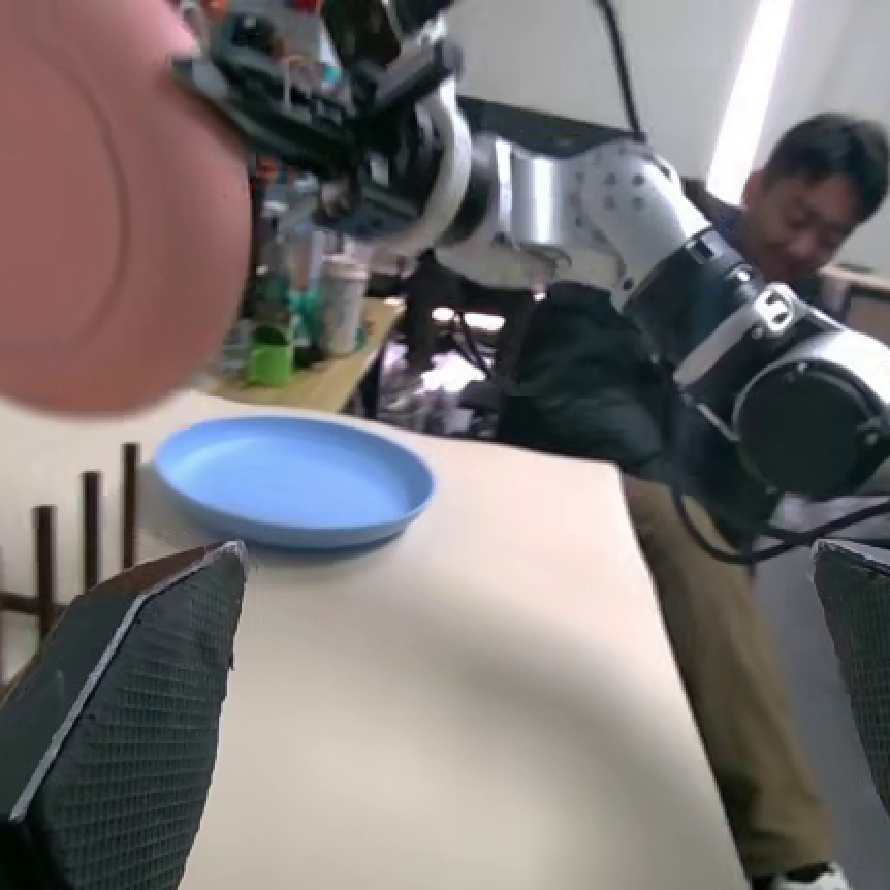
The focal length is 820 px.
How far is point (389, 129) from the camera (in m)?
0.349
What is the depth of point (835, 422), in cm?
34.5
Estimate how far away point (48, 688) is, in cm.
6.5
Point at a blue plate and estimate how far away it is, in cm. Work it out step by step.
Location: (296, 484)
Edge pixels: (166, 483), (434, 483)
Size in the image = 434 - 166 = 268 px
Actual size ≈ 18.7 cm
Distance = focal length * actual size / size in the image = 820 * 18.7 / 268 = 57.2 cm
